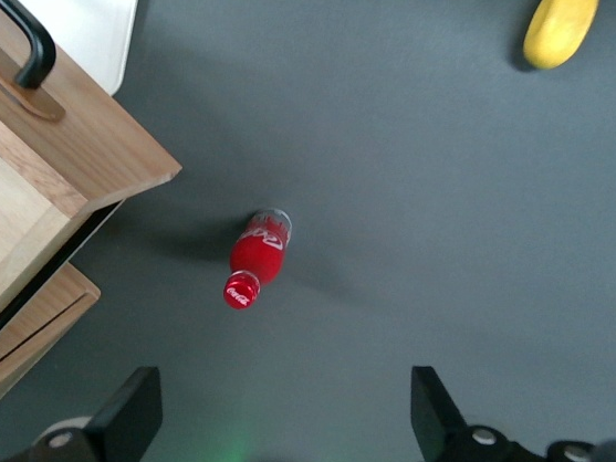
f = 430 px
- Is the spot at pixel <175, 153> out past 90 cm from the camera? Reply YES or NO.
- NO
- distance from camera to the spot at pixel <595, 400>?
- 59.7 cm
- What's the camera depth reading for the spot at pixel <455, 103>?
- 48.2 cm
- what is distance of the spot at pixel <350, 94> to the camera
- 48.4 cm
- Estimate how far from the lens the spot at pixel <344, 358> is.
- 59.0 cm
- What is the distance between the camera and the spot at pixel <590, 144>?
- 49.1 cm
